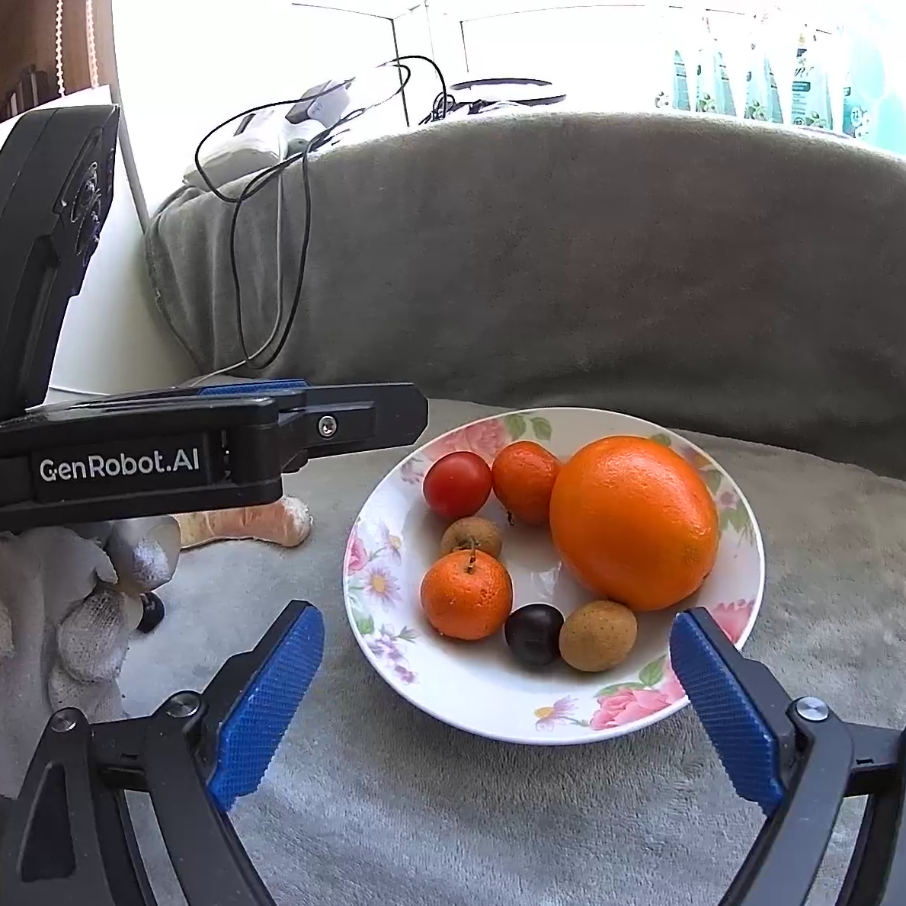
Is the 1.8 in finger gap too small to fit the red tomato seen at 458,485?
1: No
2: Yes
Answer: 1
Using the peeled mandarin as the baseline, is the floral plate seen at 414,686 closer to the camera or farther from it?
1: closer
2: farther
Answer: 1
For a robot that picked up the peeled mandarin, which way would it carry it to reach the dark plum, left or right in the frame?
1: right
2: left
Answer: 1
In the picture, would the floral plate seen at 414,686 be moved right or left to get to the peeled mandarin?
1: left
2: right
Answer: 1
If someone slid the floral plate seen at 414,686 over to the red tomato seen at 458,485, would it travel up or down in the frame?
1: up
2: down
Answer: 1
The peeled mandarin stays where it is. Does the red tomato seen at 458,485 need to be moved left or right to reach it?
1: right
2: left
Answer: 2
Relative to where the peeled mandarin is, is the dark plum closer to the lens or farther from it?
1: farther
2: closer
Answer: 2
